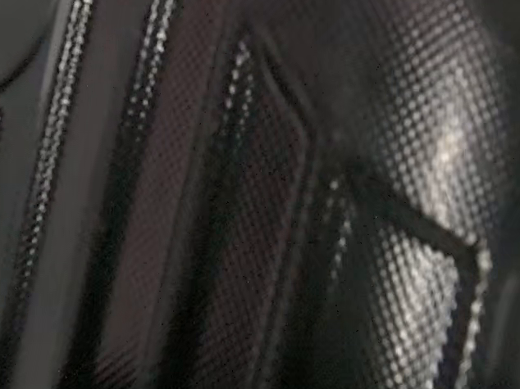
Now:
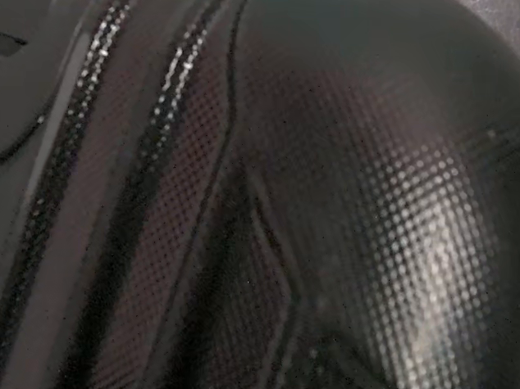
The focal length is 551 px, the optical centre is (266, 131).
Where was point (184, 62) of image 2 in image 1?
moved
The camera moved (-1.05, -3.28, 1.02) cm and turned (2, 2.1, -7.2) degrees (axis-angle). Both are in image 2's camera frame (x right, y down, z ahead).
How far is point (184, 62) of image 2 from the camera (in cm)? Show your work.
In image 1: it moved, so can't triangulate
Depth by eye ≈ 9.7 cm
